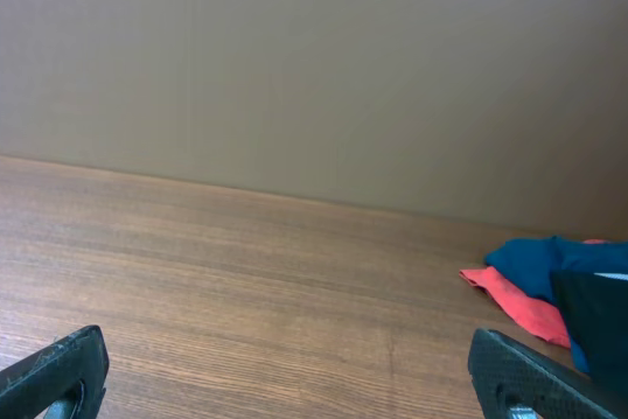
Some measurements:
Going by the picture, should the black garment @ <618, 312> be shifted left or right to make it less off-centre? -> left
If the black garment @ <618, 312> were pushed to the right in the image, would it end up nearer the photo's centre? -> no
Which way should the red garment @ <535, 314> slide to reach the nearer side edge of the photo, left or right? -> right
